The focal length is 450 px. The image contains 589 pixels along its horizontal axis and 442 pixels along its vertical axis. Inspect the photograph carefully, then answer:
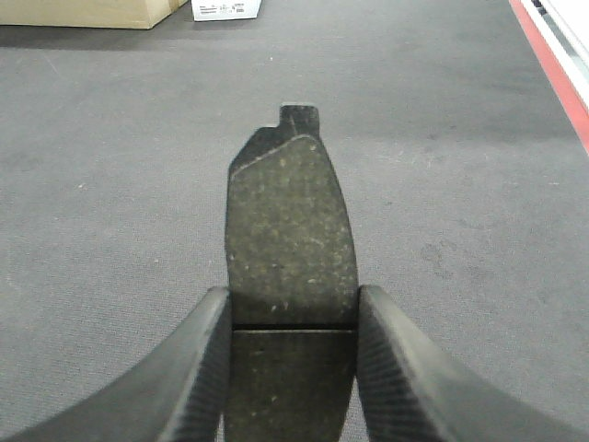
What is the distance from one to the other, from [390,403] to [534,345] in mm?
326

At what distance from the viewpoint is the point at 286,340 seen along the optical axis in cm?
12.1

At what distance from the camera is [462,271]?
0.418 m

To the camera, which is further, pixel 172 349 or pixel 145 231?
pixel 145 231

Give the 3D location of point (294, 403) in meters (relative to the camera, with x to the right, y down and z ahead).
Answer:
(0.000, 0.054, 0.125)

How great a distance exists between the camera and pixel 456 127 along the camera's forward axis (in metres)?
0.608

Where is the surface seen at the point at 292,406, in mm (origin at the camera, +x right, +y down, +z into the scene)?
(-1, 55, 125)

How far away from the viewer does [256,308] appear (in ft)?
0.394

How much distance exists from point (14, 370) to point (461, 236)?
0.415 m

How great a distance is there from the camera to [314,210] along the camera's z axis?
0.404 ft

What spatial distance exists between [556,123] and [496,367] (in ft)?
1.280

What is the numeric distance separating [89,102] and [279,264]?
2.336 feet

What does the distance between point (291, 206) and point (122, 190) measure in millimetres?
472

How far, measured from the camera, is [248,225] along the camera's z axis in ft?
0.400

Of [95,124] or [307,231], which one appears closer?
[307,231]

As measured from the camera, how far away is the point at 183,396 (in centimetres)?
7.2

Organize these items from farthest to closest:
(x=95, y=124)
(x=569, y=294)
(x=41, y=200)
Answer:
(x=95, y=124) → (x=41, y=200) → (x=569, y=294)

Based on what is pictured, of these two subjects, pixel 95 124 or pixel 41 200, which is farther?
pixel 95 124

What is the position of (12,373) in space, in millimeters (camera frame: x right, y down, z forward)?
(-228, 135, 369)

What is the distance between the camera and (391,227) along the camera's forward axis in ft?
1.535

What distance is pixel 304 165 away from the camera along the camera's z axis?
4.92 inches

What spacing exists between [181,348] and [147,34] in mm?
988

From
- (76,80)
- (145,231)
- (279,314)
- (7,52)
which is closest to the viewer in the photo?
(279,314)
